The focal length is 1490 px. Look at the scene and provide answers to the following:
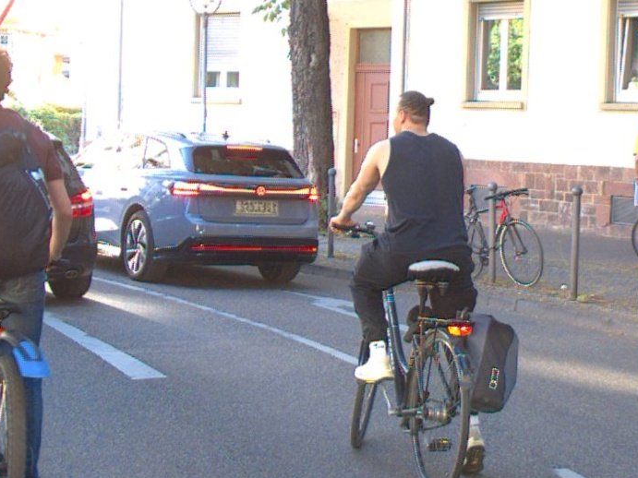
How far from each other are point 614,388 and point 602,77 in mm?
12589

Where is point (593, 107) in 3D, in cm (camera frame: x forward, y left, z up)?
(2164, -403, 183)

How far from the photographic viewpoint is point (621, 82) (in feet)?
70.3

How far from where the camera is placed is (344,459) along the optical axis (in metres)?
7.22

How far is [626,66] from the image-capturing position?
21.4 metres

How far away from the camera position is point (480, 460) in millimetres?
6499

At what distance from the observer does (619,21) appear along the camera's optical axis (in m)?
21.3

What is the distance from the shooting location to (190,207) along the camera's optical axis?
593 inches

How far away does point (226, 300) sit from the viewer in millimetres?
14206

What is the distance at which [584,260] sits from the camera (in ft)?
57.6

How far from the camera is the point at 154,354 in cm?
1071

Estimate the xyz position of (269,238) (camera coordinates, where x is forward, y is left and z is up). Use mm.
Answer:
(15137, 493, 3)

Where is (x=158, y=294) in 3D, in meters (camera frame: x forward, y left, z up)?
(14.28, 1.50, -0.49)
